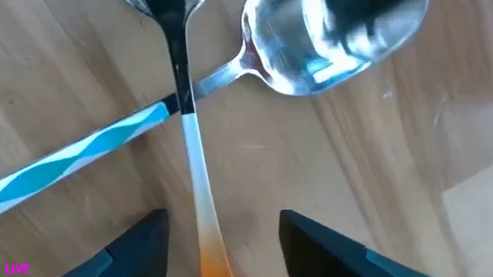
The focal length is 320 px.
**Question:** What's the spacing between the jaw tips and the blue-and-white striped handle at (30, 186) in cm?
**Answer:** 6.3 cm

